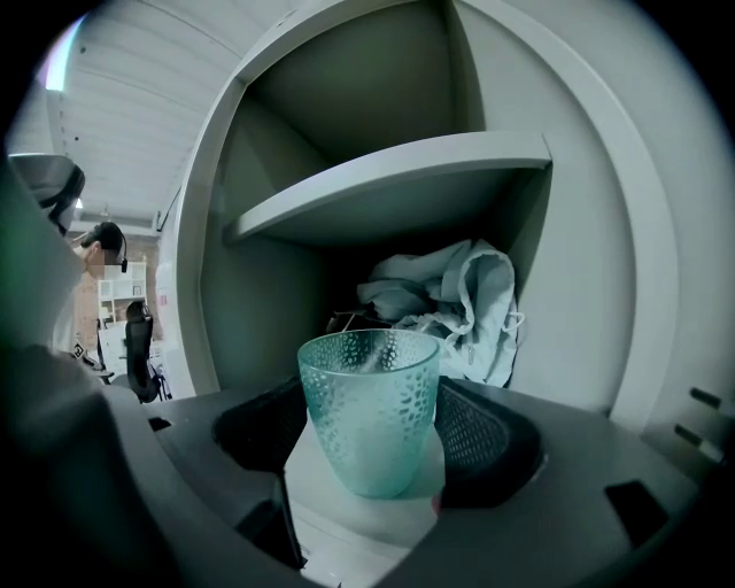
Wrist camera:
### Which one is deeper in the image, pixel x=407, y=438 or the crumpled pale cloth @ x=454, y=302?
Checking the crumpled pale cloth @ x=454, y=302 against pixel x=407, y=438, the farther from the camera turns out to be the crumpled pale cloth @ x=454, y=302.

### What's the distance from my viewpoint to the cup @ x=371, y=404 in cm?
The cup @ x=371, y=404 sits 5.9 cm from the camera.

### What's farther from the viewpoint: pixel x=511, y=278 or the shelf @ x=391, y=183?
Given pixel x=511, y=278 and the shelf @ x=391, y=183, the farther one from the lens is pixel x=511, y=278.

### Work out which of pixel x=260, y=338 and pixel x=325, y=401 is closer to the camera.
Weighing pixel x=260, y=338 against pixel x=325, y=401 for camera distance, the nearer is pixel x=325, y=401.

### Of pixel x=216, y=289 and pixel x=509, y=287, which lies nearer to the camera?
Between pixel x=216, y=289 and pixel x=509, y=287, the one more in the foreground is pixel x=509, y=287.

### Work out how far pixel x=368, y=362 is from the camera's viewpoint. In cm, please.
The range from the camera to pixel x=368, y=362 is 10.6 cm.

### Give the 3D distance separating the crumpled pale cloth @ x=454, y=302 and pixel x=216, y=289. In cm, please.
The actual distance between the crumpled pale cloth @ x=454, y=302 and pixel x=216, y=289 is close to 27.2 cm.

